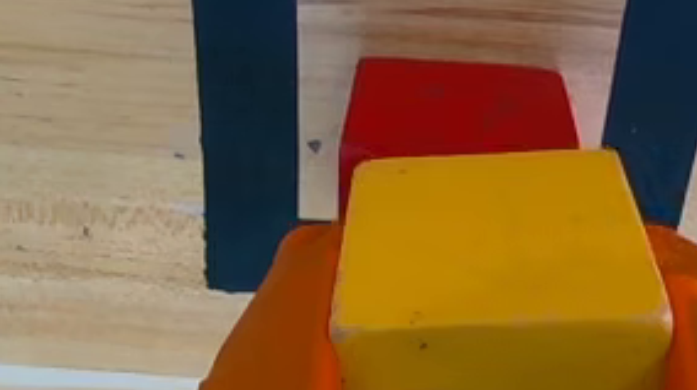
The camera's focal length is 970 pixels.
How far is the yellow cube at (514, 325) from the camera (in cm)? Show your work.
True size ≈ 4.0 cm
Endpoints: (330, 325), (671, 325)
Size in pixels = 671 - 330 = 341 px
Distance from the camera = focal length * true size / size in pixels = 970 * 4.0 / 341 = 11.4 cm
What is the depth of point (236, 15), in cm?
18.3
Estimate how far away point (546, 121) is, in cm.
17.5
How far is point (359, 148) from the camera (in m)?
0.160
